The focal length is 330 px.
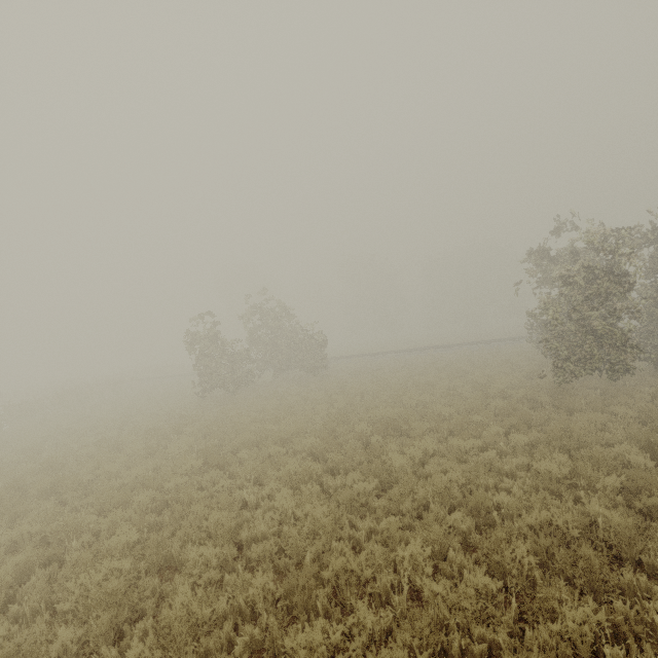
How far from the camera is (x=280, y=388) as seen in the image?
21625mm

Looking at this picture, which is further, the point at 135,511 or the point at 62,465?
the point at 62,465

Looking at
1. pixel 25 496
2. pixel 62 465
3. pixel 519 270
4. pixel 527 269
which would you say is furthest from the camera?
pixel 519 270

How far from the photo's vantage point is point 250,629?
421 cm

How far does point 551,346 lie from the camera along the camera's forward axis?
12062 millimetres

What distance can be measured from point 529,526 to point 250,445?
28.1 ft

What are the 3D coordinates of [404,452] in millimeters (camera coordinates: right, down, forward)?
(2202, 3610, 9586)

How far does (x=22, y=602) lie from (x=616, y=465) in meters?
11.3

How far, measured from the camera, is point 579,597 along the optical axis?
439 cm

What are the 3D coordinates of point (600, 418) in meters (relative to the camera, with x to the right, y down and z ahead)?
(7.65, 2.53, 9.25)

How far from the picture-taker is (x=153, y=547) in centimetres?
588

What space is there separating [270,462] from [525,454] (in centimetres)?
693

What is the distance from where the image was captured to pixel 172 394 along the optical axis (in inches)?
1014

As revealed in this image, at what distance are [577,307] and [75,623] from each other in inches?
537

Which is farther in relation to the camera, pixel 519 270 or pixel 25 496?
pixel 519 270

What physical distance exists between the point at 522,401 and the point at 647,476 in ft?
22.9

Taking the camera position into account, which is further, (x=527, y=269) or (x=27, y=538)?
(x=527, y=269)

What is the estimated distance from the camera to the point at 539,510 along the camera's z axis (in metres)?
5.84

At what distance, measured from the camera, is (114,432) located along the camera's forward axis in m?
15.3

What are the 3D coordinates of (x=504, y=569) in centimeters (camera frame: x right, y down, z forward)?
(252, 345, 473)

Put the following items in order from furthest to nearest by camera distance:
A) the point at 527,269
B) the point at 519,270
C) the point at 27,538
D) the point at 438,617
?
1. the point at 519,270
2. the point at 527,269
3. the point at 27,538
4. the point at 438,617
